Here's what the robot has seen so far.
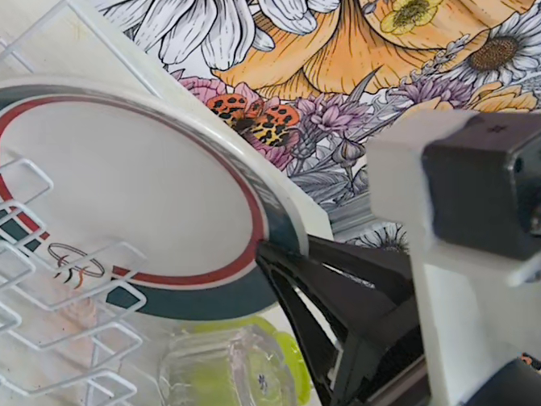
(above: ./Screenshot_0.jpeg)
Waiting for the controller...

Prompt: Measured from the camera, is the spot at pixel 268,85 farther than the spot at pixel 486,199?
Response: Yes.

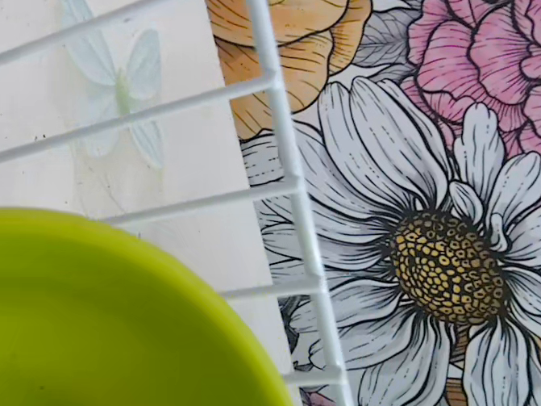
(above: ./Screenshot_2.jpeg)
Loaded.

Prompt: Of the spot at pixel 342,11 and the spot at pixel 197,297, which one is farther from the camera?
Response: The spot at pixel 342,11.

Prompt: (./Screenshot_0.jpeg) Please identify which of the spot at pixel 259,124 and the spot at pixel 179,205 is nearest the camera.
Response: The spot at pixel 179,205.

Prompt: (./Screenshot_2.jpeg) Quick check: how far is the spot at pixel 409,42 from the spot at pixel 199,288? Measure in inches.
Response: Approximately 17 inches.

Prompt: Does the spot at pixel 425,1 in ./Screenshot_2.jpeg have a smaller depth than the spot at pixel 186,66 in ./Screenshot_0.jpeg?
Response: Yes.

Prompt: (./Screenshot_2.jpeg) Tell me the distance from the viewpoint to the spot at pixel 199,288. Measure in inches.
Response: Approximately 4 inches.

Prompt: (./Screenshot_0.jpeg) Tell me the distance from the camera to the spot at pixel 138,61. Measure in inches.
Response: Approximately 23 inches.

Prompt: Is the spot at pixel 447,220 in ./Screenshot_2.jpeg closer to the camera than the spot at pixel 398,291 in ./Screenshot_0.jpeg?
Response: No.

